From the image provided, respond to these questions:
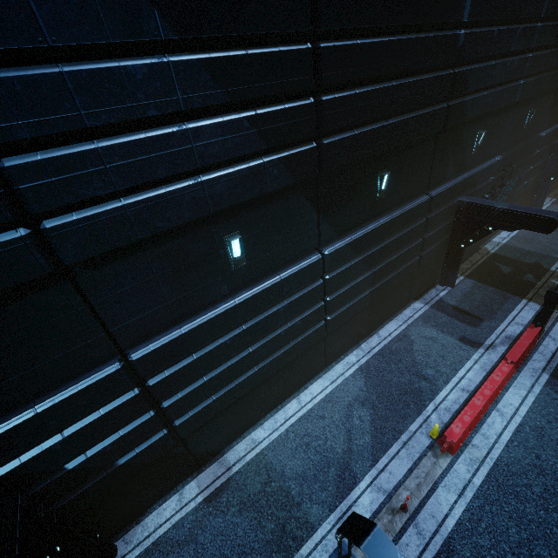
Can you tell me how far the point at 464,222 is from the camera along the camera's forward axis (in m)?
13.1

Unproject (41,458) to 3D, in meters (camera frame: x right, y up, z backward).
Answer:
(-4.92, -3.71, -5.78)

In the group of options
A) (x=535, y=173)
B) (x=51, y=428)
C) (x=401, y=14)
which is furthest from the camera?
(x=535, y=173)

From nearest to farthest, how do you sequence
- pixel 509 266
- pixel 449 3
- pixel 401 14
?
pixel 401 14 → pixel 449 3 → pixel 509 266

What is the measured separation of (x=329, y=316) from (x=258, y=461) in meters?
5.56

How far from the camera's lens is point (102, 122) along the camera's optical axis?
4.24m

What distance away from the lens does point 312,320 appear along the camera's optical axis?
382 inches

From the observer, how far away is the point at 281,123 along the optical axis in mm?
6023

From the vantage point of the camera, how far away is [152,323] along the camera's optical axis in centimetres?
630

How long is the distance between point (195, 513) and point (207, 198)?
30.7 feet

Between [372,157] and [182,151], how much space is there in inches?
234

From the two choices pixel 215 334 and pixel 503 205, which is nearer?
pixel 215 334

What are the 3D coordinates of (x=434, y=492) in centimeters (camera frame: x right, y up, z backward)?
(461, -631, -826)

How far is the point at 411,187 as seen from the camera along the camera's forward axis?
10477 millimetres

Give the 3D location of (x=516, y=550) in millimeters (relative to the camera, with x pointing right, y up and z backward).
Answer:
(6024, -6886, -7074)

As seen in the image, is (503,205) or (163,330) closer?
(163,330)

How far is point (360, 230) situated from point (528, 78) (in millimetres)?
11518

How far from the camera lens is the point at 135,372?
6.80m

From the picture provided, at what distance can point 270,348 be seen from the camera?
29.2ft

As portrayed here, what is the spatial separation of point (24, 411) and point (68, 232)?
3671 millimetres

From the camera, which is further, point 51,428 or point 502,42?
point 502,42

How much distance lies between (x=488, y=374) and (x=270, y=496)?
9.36 m

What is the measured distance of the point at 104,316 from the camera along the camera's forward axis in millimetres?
5605
